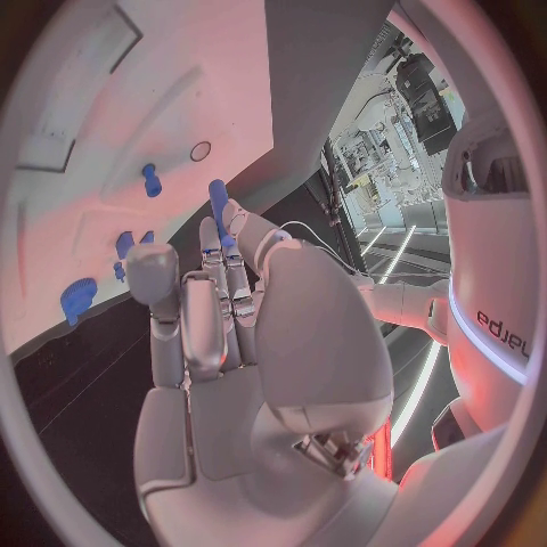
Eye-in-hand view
Using depth, how far is the point at (295,212) from the point at (202,213) (cm)?
Answer:
Somewhere around 47.5 cm.
Using depth, how far is the point at (295,198) from the point at (279,165) (cm)?
Answer:
Somewhere around 36.5 cm.
Using depth, how far is the point at (179,227) from the point at (168,195) (cm)?
Answer:
Somewhere around 9.8 cm.
